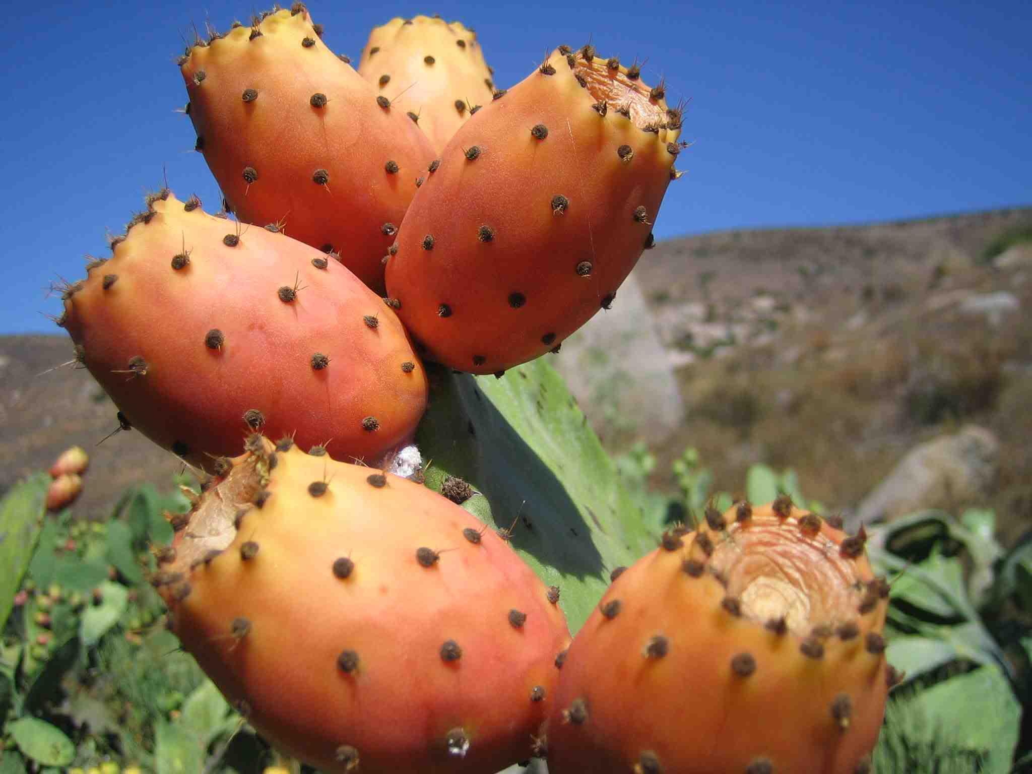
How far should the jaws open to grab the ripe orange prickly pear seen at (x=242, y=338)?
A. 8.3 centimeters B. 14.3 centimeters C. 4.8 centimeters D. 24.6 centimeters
C
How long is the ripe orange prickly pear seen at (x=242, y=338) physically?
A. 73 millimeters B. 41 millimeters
A
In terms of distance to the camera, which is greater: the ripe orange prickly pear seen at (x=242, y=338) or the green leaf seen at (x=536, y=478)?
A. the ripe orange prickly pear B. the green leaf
B
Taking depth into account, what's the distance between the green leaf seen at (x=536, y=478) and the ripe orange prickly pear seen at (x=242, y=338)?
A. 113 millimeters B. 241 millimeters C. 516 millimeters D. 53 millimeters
A
